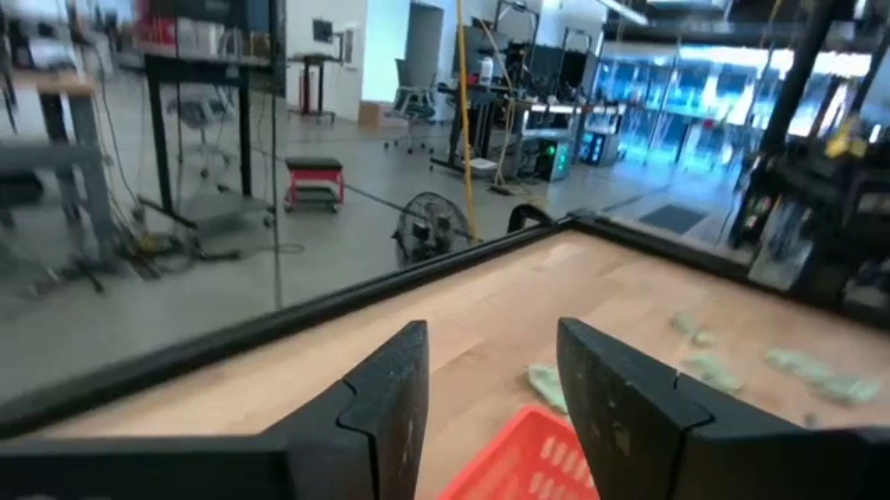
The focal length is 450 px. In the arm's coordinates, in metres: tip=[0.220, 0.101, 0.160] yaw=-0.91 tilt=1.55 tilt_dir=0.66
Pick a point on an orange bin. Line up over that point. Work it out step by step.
Orange bin: at (530, 465)
Where the gripper would land: below the image
Error right in the image: about 0.057 m
Error up in the image: about 0.105 m
Image right, in the arm's axes = (cos(yaw), sin(yaw)) = (cos(-0.91), sin(-0.91)) = (0.614, -0.790)
Image up, in the arm's axes = (-sin(yaw), cos(yaw)) = (0.790, 0.614)
Move = error right * image right + error up * image up = 0.057 * (0.614, -0.790) + 0.105 * (0.790, 0.614) = (0.118, 0.019) m
New position = tip + move = (0.220, 0.101) + (0.118, 0.019) = (0.338, 0.120) m
Length of the move = sqrt(0.118^2 + 0.019^2) = 0.120 m
Lined up before moving (within 0.02 m)? 0.120 >= 0.02, so no
